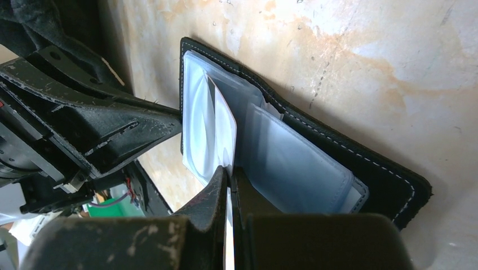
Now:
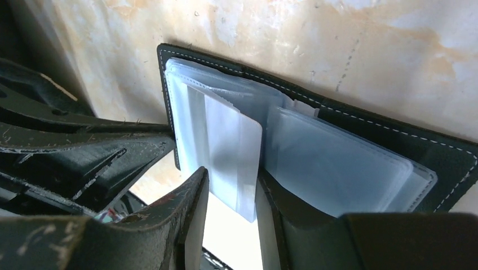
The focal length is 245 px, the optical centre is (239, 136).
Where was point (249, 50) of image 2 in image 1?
[247, 59]
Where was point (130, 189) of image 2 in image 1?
[149, 174]
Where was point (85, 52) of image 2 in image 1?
[137, 46]
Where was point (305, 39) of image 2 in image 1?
[289, 56]
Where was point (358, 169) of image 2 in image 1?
[316, 187]
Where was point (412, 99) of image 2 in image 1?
[370, 126]
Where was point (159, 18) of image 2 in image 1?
[189, 24]
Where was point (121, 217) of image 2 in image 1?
[137, 198]
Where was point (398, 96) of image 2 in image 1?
[358, 121]
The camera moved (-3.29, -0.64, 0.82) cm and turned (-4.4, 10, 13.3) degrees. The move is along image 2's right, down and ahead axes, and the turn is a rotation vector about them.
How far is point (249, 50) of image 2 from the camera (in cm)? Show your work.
Same point in image 1: (247, 59)
Lens distortion: small
With the camera's turn undone = (247, 59) rotated by (4.4, -10, -13.3) degrees = (183, 42)
Shift in x = 183 - 249 = -66 px
Pixels from centre = 183 - 239 = -56 px
Depth = (focal length · move right - pixels from centre · move ahead) / shift = (245 · (-3.29) - (-56) · 0.82) / (-66) = (-806.05 - (-45.92)) / (-66) = -760.13 / (-66) = 11.5 cm
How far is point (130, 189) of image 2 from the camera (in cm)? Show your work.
Same point in image 1: (149, 174)
Lens distortion: small
With the camera's turn undone = (149, 174) rotated by (4.4, -10, -13.3) degrees = (109, 183)
Shift in x = 109 - 130 = -21 px
Pixels from centre = 109 - 239 = -130 px
Depth = (focal length · move right - pixels from centre · move ahead) / shift = (245 · (-3.29) - (-130) · 0.82) / (-21) = (-806.05 - (-106.6)) / (-21) = -699.45 / (-21) = 33.3 cm
